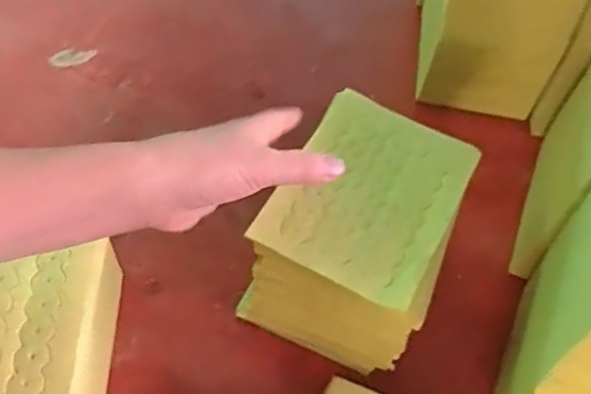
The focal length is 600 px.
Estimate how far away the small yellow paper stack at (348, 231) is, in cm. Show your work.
Edge pixels: (406, 117), (303, 347)
Actual size ≈ 19.6 cm
Apparent size = √((406 - 303)² + (347 - 117)²) = 252 px
Depth = focal length · actual size / apparent size = 600 · 19.6 / 252 = 46.7 cm
